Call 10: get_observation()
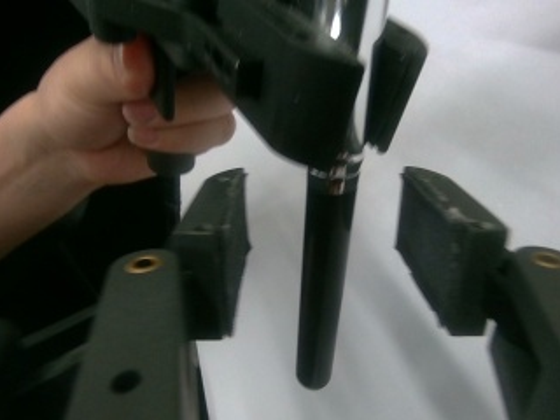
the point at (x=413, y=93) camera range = 26.4 centimetres
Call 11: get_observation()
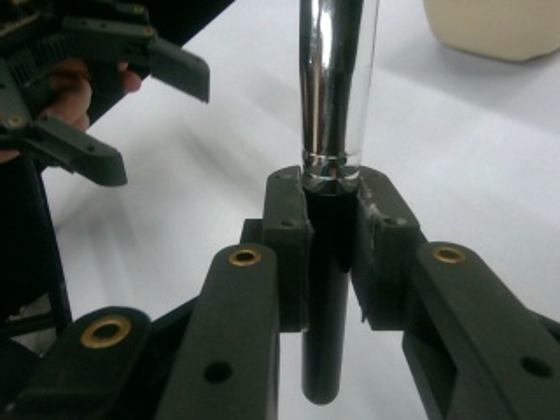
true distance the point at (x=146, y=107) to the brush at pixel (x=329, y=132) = 36.9 centimetres
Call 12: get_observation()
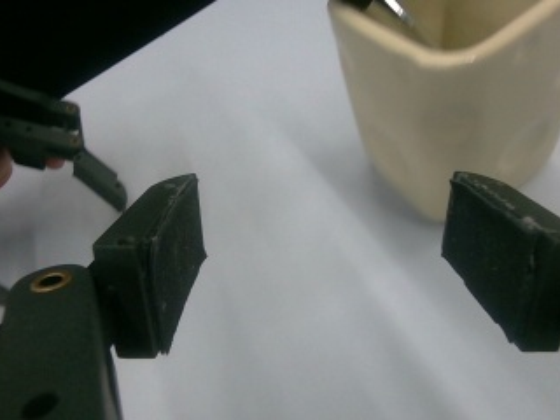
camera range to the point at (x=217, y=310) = 22.3 centimetres
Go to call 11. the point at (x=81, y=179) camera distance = 39.2 centimetres
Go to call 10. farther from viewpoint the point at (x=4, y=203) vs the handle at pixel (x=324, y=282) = The point at (x=4, y=203)
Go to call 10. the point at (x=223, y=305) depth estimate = 7.9 centimetres
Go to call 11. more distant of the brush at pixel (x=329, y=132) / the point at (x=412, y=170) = The point at (x=412, y=170)
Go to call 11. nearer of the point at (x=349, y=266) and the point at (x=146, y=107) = The point at (x=349, y=266)
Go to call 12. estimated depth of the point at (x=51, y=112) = 23.2 centimetres
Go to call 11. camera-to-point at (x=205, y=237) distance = 25.0 centimetres
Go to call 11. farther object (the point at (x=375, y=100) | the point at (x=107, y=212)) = The point at (x=107, y=212)
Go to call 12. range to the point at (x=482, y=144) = 14.3 centimetres
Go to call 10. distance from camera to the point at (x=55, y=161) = 20.1 centimetres
